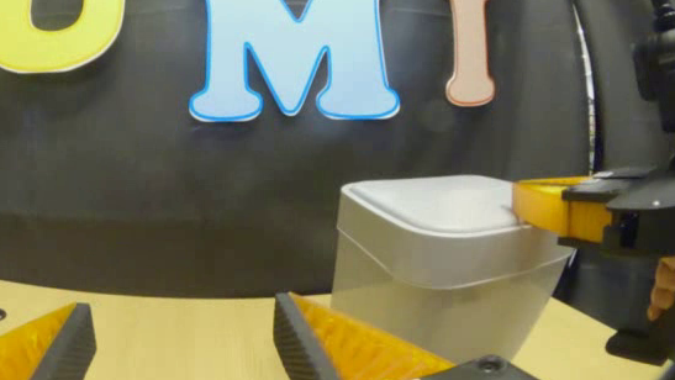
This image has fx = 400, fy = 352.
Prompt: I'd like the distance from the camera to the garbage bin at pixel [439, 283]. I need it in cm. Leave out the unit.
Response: 30.7

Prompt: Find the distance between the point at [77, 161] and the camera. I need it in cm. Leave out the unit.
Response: 55.9

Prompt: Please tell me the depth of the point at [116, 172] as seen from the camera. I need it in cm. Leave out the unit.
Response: 59.1

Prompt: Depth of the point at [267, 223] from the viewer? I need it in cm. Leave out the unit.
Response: 71.5

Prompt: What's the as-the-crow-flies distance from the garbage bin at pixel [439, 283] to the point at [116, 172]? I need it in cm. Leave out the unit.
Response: 55.0

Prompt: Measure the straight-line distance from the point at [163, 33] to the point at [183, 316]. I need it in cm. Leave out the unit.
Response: 56.7

